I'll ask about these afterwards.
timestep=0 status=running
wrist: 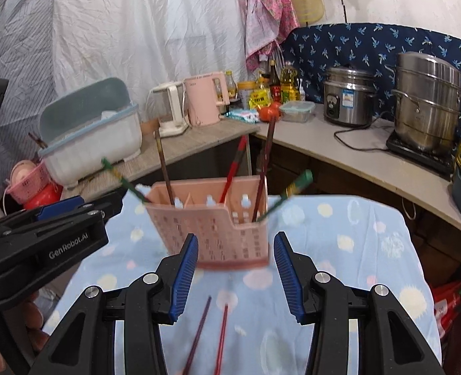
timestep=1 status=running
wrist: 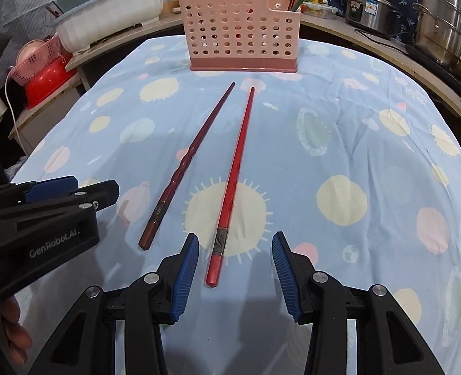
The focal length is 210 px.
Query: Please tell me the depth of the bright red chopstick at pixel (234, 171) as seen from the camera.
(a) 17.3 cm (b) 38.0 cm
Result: a
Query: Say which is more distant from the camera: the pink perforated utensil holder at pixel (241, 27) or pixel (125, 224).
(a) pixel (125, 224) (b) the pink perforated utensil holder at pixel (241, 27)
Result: b
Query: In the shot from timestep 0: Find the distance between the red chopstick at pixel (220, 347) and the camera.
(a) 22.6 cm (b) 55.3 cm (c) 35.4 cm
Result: a
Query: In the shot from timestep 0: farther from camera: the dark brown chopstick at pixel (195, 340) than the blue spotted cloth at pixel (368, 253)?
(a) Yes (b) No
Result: b
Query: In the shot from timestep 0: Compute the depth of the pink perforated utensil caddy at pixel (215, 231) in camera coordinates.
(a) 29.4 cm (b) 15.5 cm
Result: a
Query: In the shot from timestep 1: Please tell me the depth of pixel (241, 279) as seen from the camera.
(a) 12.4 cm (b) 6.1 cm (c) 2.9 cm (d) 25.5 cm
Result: a
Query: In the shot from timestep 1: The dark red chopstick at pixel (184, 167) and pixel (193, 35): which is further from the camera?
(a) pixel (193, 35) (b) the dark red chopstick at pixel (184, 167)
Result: a
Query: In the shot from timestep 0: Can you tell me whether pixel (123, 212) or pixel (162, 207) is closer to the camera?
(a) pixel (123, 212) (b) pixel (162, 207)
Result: b
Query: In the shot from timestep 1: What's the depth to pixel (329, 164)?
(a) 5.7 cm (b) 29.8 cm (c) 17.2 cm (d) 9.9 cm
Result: c
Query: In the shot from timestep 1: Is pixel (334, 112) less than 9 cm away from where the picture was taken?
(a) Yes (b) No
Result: b
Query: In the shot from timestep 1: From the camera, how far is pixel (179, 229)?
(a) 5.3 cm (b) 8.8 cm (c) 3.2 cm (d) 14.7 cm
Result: d
